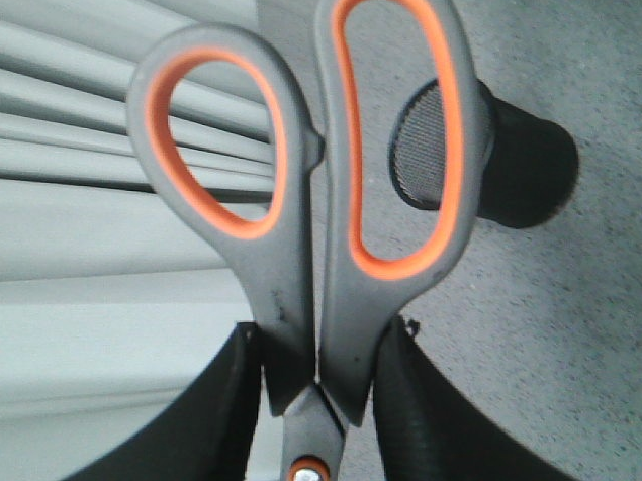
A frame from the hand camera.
Report the depth value at pixel 363,316. Use centimetres. -> approx. 10.9 cm
Identify whichever of pixel 614,345 and pixel 335,249 lies farther from the camera. -> pixel 614,345
In this picture, how far from the camera is pixel 357,43 (centimetres)? -> approx. 57.3 cm
How far does the camera sit from pixel 548,97 (centimetres)? -> approx. 36.2 cm
What is the true 3D distance from pixel 335,249 to pixel 221,395 (centimetres)? -> approx. 3.8 cm
What depth would a depth sensor at the camera report for pixel 221,395 (centimetres)? -> approx. 8.2 cm
Depth of pixel 374,86 from the viewer (centimetres)? -> approx. 53.7 cm
